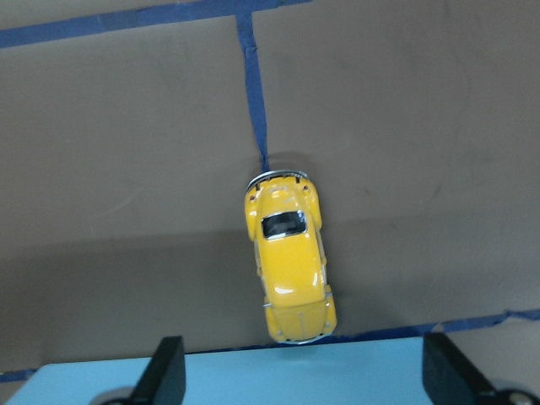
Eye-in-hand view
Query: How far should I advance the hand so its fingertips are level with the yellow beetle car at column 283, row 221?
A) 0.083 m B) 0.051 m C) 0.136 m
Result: A)
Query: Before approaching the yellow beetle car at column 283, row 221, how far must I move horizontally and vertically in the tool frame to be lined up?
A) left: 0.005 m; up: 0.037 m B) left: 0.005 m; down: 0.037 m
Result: A)
